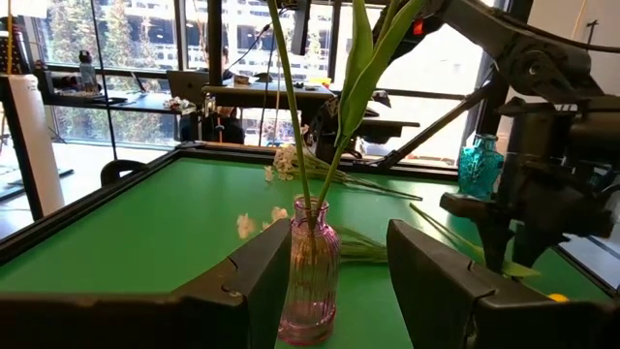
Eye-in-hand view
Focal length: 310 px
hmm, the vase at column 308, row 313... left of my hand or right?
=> left
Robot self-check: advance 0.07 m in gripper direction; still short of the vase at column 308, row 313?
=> yes
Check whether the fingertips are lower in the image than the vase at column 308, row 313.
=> no
